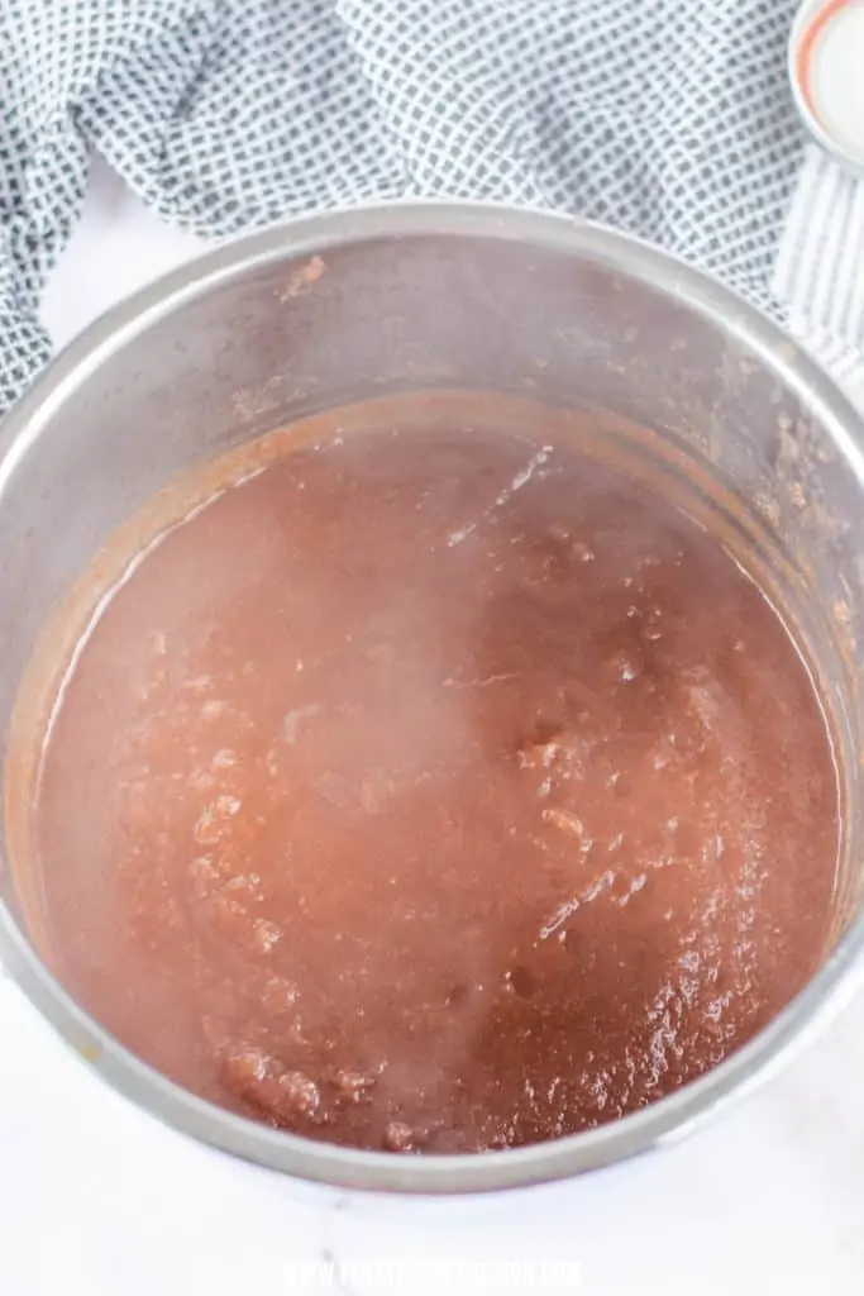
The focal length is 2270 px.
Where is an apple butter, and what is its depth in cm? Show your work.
Position in the image: (435, 795)
Endpoints: (34, 808), (830, 789)
Size in pixels = √((830 - 34)² + (808 - 789)²) = 796 px
Physical size ≈ 21.5 cm
Distance = focal length × physical size / size in pixels = 2270 × 21.5 / 796 = 61.3 cm
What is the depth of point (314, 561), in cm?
65.2
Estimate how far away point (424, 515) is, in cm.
65.8
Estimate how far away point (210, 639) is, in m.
0.640
